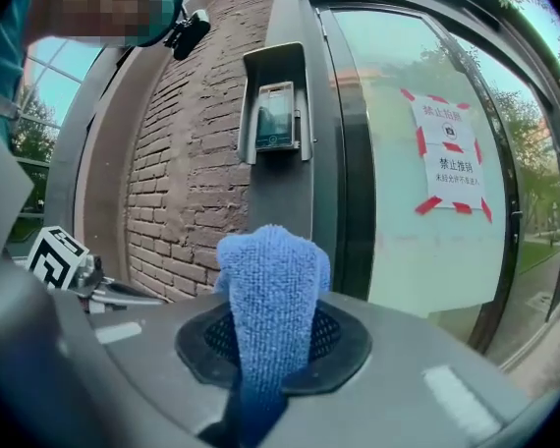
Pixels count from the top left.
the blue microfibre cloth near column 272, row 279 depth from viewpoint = 2.3in.
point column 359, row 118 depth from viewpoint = 15.1in.
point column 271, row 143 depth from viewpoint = 9.6in.
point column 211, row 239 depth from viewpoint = 17.6in.
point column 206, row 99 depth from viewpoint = 17.7in.
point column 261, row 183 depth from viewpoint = 11.0in.
